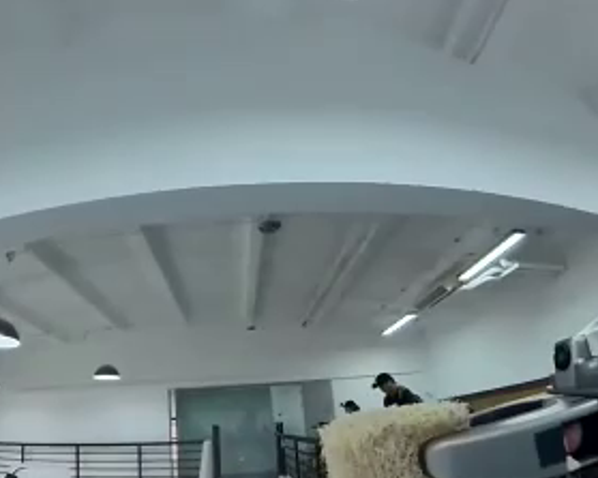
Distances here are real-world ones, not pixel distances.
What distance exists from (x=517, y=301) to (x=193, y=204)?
240.63 inches

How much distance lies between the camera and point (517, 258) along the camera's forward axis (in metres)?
4.226

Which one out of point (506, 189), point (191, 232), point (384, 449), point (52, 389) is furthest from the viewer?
point (52, 389)

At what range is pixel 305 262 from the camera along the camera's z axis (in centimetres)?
513.8

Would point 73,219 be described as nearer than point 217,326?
Yes

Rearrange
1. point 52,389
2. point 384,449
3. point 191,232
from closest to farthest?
1. point 384,449
2. point 191,232
3. point 52,389

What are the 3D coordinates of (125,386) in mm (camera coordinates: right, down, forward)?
(-3398, 2781, 5280)

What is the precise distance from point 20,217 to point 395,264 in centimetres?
503.1

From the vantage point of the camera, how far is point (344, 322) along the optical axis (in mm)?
6945

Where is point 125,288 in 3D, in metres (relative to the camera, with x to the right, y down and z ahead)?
(-2.811, 0.682, 4.804)

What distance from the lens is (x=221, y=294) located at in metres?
5.599

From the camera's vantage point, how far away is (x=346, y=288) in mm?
5620

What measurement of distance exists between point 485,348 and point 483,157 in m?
5.302

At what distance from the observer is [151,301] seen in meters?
5.257

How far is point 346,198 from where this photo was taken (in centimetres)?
158.2

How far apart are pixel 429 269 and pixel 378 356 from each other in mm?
2369

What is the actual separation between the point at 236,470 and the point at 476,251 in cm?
565.4

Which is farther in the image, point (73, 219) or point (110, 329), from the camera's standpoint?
point (110, 329)

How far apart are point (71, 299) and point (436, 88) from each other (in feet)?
17.880

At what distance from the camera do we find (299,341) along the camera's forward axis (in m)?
6.518

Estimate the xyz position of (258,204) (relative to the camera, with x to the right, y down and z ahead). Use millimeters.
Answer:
(-180, -158, 1517)

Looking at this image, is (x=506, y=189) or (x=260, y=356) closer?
(x=506, y=189)

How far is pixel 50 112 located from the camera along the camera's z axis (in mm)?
1564
